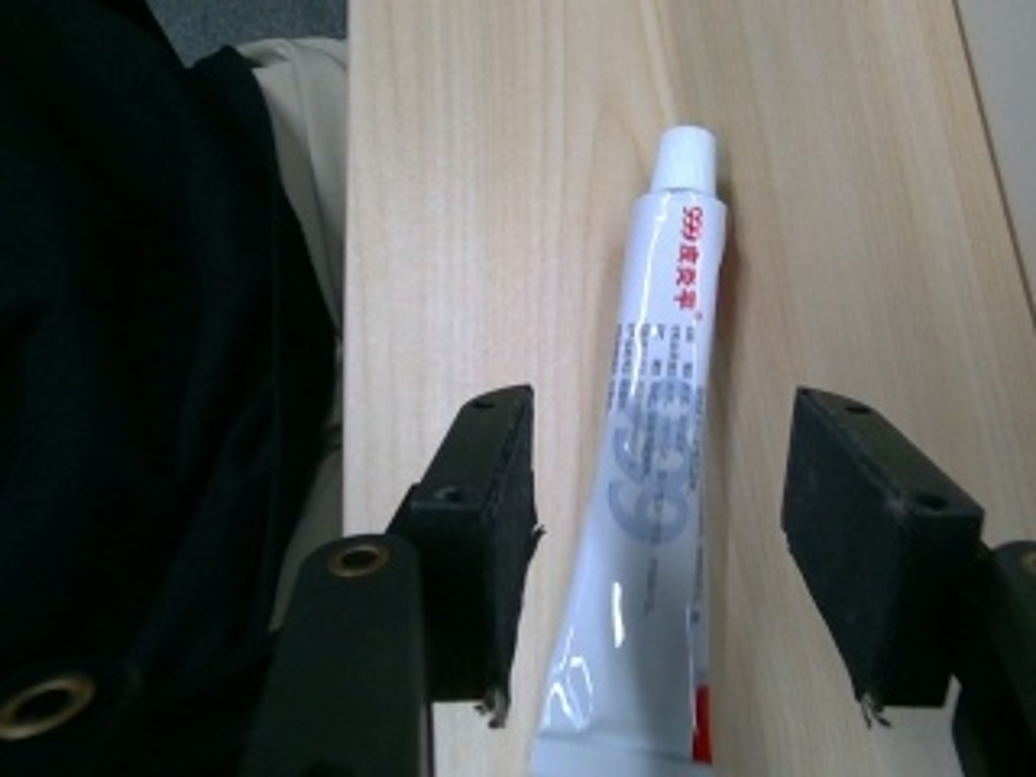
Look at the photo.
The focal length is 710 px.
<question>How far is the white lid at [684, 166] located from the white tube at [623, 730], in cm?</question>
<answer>Estimated: 11.7 cm.</answer>
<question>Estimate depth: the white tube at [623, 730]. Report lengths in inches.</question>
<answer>Looks like 5.3 in.</answer>
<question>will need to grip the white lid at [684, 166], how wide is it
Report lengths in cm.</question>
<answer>Around 1.2 cm across.</answer>
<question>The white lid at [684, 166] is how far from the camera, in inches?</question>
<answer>It's 6.1 in away.</answer>
